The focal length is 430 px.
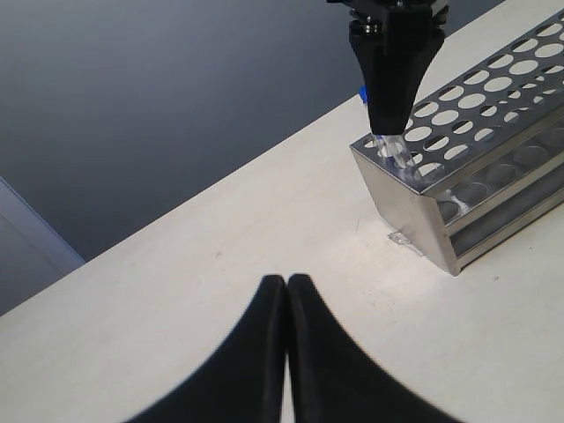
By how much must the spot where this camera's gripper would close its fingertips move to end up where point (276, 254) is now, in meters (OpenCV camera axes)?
(-0.006, 0.037, 0.358)

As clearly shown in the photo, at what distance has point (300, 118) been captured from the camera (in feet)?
3.559

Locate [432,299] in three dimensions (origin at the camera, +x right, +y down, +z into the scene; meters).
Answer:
(0.117, 0.083, 0.337)

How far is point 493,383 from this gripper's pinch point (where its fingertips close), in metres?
0.209

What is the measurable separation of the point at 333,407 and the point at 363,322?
0.999 feet

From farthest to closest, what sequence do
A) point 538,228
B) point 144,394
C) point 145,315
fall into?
point 145,315, point 144,394, point 538,228

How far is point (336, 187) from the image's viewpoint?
0.528 metres

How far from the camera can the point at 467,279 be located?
0.335 metres

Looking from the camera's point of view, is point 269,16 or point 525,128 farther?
point 269,16

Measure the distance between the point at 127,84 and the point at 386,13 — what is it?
0.837 metres

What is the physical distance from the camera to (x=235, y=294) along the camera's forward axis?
45.7 cm

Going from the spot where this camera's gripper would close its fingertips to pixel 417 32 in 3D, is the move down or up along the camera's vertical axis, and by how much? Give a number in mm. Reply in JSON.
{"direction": "up", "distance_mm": 121}

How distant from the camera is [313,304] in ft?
0.325

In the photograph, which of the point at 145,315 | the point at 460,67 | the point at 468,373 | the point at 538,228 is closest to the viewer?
the point at 468,373

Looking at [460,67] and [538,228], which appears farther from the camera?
[460,67]

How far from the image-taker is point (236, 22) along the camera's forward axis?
38.19 inches

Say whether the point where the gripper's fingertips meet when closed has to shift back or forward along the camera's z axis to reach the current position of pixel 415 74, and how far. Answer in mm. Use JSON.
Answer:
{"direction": "forward", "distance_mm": 148}

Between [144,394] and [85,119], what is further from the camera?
[85,119]

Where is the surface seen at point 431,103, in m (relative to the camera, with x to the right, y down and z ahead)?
(0.141, -0.082, 0.406)

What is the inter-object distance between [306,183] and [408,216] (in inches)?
8.83

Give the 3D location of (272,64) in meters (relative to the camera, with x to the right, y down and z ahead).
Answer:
(-0.018, -0.298, 1.019)

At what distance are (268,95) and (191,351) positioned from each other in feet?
2.398

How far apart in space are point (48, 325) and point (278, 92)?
2.264 ft

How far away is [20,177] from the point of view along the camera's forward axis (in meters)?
1.005

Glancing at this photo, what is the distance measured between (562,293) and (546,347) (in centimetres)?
4.4

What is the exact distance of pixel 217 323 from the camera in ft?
1.426

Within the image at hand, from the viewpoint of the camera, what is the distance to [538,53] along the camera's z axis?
0.391m
